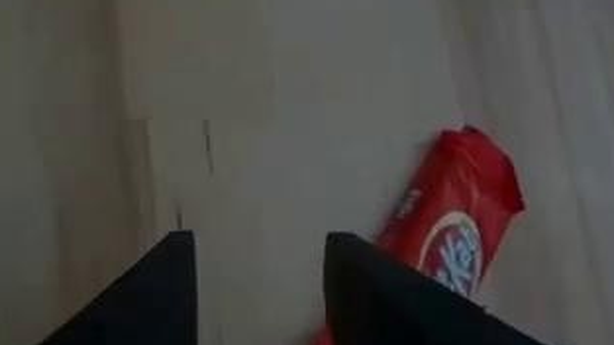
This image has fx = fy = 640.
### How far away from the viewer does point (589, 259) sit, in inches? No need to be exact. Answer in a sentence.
Measured from the camera, point (589, 259) is 9 in away.

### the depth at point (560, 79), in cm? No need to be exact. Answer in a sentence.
From the viewpoint of this photo, point (560, 79) is 25 cm away.

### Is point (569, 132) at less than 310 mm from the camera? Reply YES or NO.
YES.

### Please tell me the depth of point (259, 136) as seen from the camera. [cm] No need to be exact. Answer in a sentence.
Seen from the camera, point (259, 136) lies at a depth of 17 cm.

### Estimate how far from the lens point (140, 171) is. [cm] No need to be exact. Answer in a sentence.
Point (140, 171) appears at a camera distance of 15 cm.

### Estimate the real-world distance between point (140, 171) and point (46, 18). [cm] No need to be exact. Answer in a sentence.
The real-world distance between point (140, 171) and point (46, 18) is approximately 4 cm.

